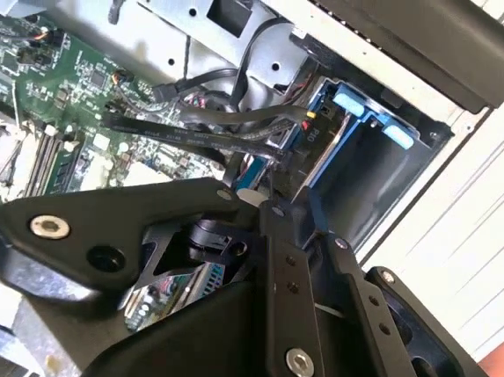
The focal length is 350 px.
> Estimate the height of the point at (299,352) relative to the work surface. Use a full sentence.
Measured up from the work surface, the point at (299,352) is at 11in.
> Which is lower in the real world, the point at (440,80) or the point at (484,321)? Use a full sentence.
The one that's lower is the point at (484,321).
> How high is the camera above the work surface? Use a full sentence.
The lens's height over the work surface is 13in.
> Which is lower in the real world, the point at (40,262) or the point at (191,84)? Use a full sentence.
The one that's lower is the point at (191,84).
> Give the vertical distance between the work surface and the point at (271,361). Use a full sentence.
The point at (271,361) is 11in above the work surface.
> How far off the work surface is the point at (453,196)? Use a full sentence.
Relative to the work surface, the height of the point at (453,196) is 0in.
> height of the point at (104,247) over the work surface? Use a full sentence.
The point at (104,247) is 11in above the work surface.
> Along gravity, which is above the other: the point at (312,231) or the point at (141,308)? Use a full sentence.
The one that's higher is the point at (312,231).
